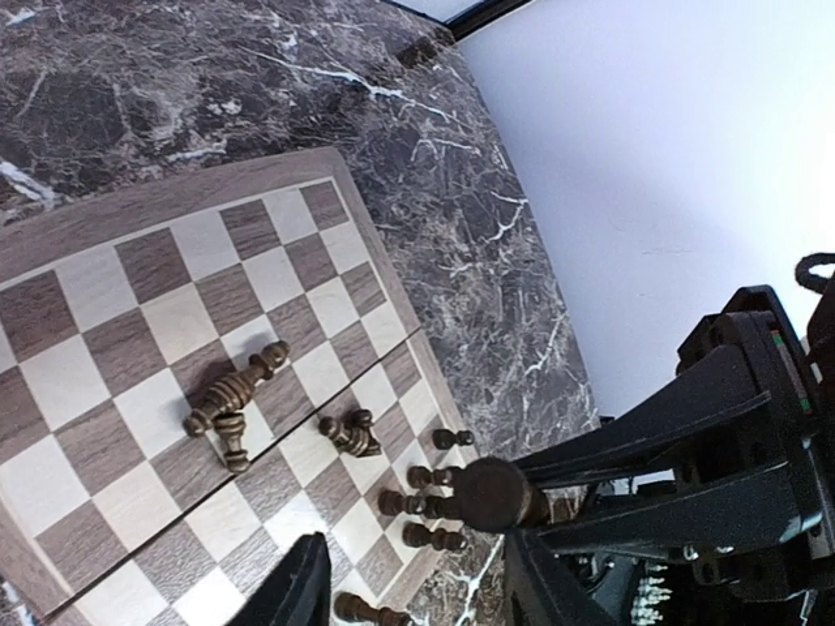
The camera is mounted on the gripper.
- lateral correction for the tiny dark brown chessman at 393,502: Left
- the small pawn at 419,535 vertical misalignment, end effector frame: Down 141 mm
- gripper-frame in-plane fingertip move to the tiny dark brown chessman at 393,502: Left 11 mm and down 115 mm
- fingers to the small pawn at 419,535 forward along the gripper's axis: 115 mm
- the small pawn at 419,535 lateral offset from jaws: Right 5 mm
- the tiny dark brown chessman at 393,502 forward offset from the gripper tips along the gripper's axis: 120 mm
